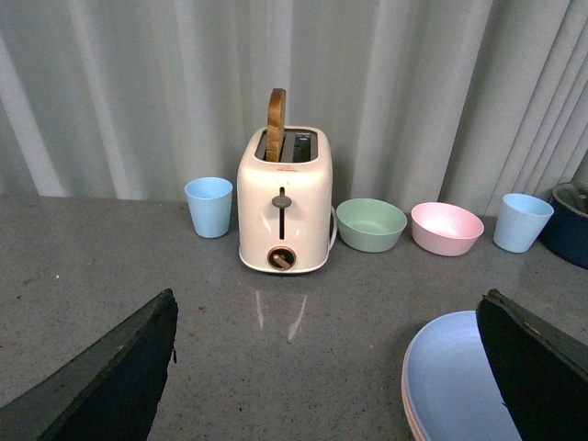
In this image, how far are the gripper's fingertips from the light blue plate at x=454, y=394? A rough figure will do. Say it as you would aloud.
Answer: thirty-six centimetres
